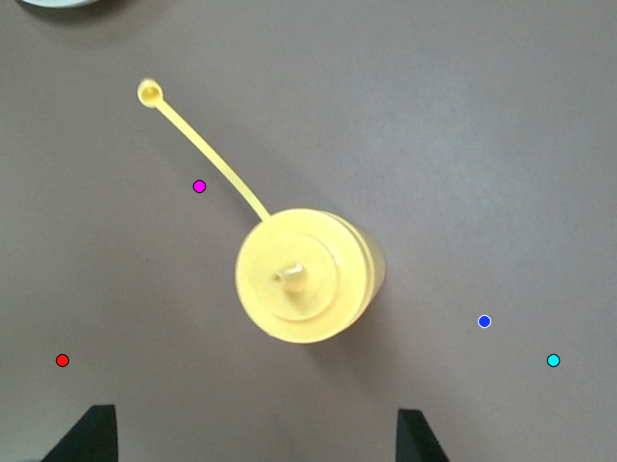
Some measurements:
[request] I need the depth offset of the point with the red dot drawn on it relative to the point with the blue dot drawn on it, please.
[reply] The range offset of the point with the red dot drawn on it beyond the point with the blue dot drawn on it is 7.0cm.
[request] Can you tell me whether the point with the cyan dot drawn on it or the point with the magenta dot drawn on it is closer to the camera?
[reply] Looking at the point with the cyan dot drawn on it and the point with the magenta dot drawn on it, what sits nearer the lens is the point with the cyan dot drawn on it.
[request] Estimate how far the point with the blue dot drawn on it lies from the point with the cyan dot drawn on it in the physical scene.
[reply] The 3D distance between the point with the cyan dot drawn on it and the point with the blue dot drawn on it comes to 5.4cm.
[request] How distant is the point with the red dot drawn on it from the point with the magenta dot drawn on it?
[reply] Straight-line distance, the point with the magenta dot drawn on it to the point with the red dot drawn on it: 20.6cm.
